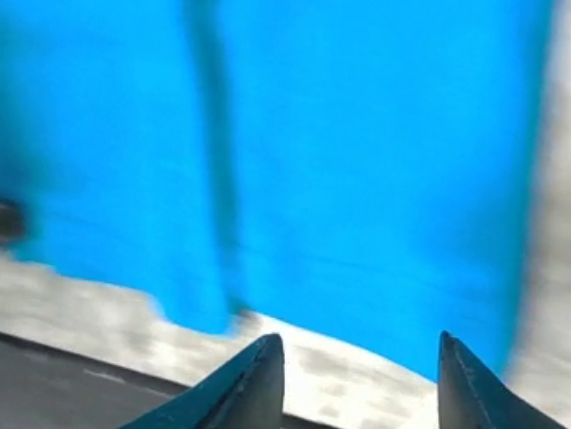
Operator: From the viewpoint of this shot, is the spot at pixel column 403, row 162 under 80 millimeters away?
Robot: No.
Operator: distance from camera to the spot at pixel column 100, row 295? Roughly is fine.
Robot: Around 284 millimeters.
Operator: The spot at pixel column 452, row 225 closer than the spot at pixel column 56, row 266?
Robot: Yes.
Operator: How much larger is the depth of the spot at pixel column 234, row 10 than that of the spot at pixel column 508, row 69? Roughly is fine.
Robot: Around 39 millimeters.
